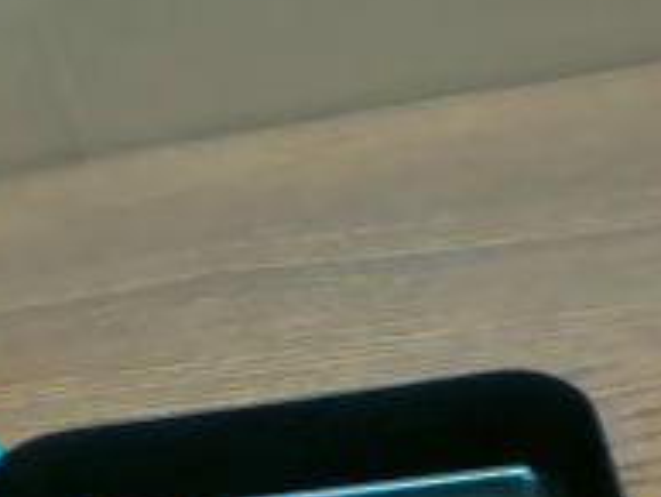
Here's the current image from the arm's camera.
Does the point at 357,354 or the point at 59,279 sit farther from the camera? the point at 59,279
Give the 3D distance separating the point at 642,8 and the point at 357,354. roughly 28.6 centimeters
Which one is deeper in the image, the point at 611,183 or the point at 440,90? the point at 440,90
What's the camera depth reading for the point at 649,450? roughly 36.3 centimeters
Has the point at 121,138 got more than 100 centimeters of space between it and the camera? no
What's the camera depth reading for the point at 642,8? roughly 60.3 centimeters
